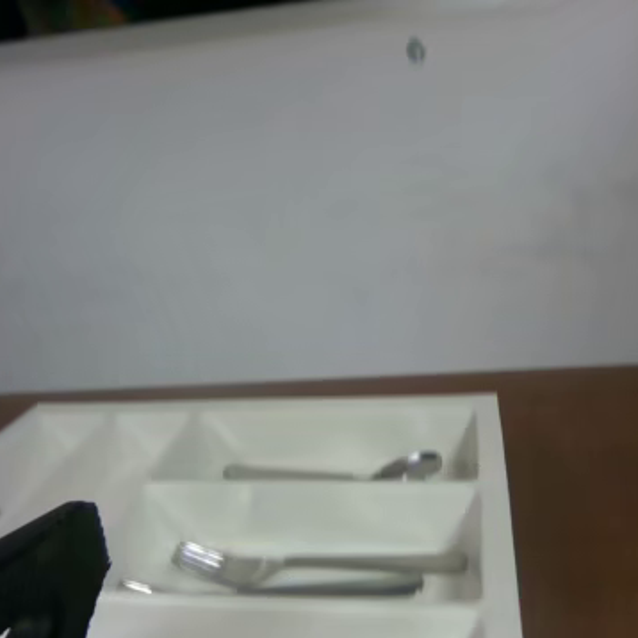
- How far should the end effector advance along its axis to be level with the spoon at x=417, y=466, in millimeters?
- 286 mm.
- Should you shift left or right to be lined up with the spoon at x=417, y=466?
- Pretty sure it's right.
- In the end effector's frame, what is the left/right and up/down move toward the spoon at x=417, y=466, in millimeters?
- It's 31 mm right and 216 mm down.
